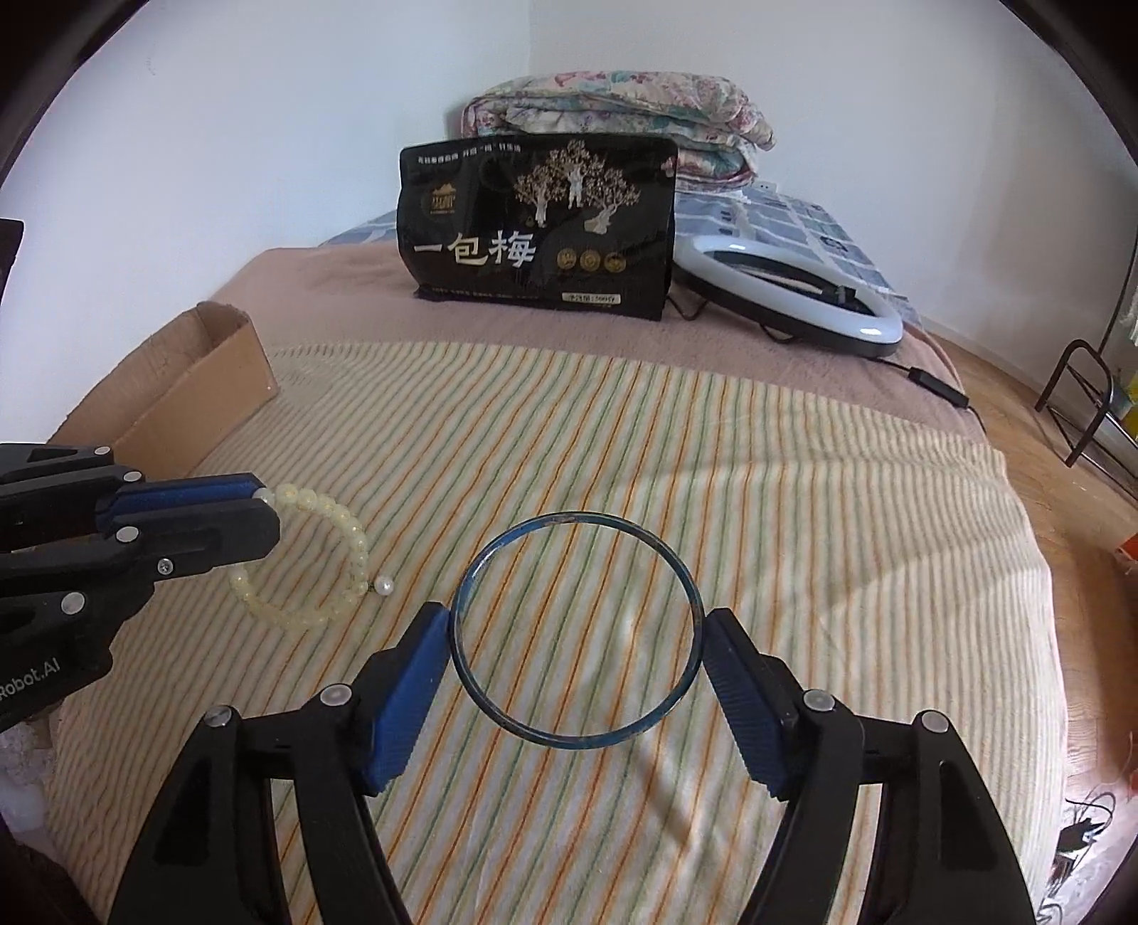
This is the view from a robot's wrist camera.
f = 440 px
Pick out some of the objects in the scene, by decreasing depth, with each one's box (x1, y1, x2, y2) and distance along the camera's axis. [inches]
white ring light: [674, 235, 904, 356]; 11.5 in
black snack bag: [397, 134, 677, 321]; 11.3 in

